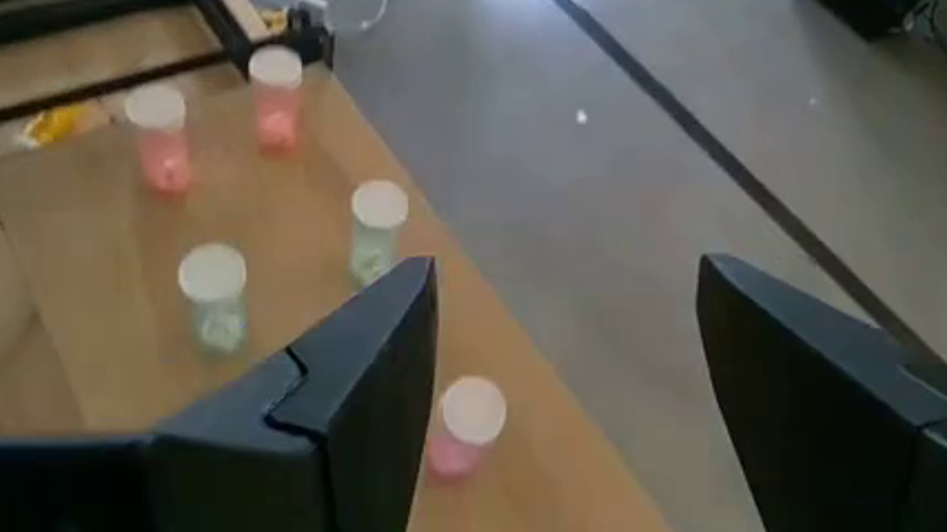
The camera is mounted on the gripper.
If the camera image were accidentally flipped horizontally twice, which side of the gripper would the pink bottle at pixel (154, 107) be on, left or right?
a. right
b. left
b.
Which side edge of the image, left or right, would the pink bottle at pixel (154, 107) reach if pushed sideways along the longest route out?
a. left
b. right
b.
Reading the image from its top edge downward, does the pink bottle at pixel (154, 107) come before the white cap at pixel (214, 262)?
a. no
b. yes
b.
